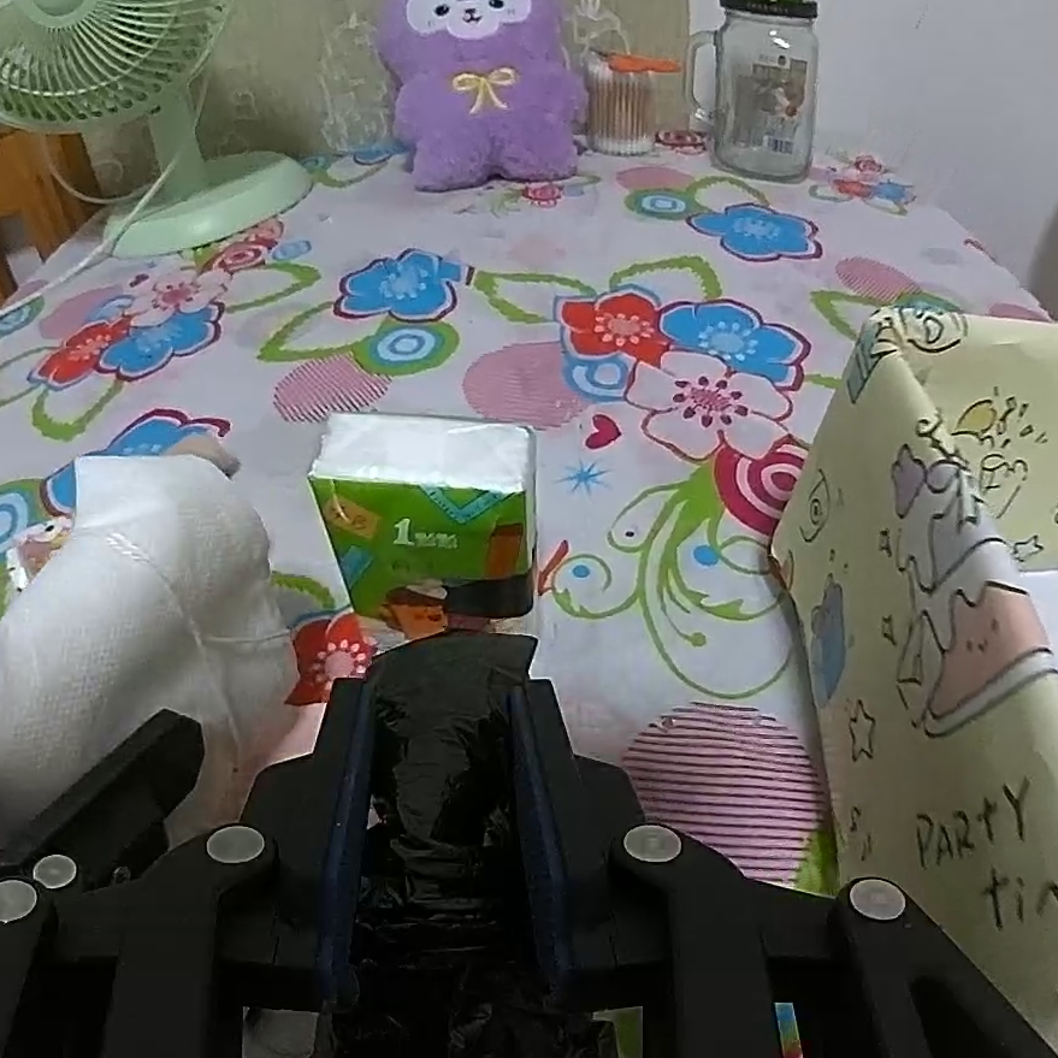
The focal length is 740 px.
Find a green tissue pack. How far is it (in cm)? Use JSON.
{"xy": [427, 522], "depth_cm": 17.5}
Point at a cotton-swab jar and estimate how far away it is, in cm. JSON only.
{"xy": [620, 107], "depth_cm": 50.3}
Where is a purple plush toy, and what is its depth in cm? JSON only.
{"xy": [482, 53], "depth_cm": 44.8}
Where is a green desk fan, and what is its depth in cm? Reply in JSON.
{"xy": [84, 5], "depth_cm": 32.6}
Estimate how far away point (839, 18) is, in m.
0.48
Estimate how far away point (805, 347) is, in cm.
31.2
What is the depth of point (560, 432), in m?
0.29
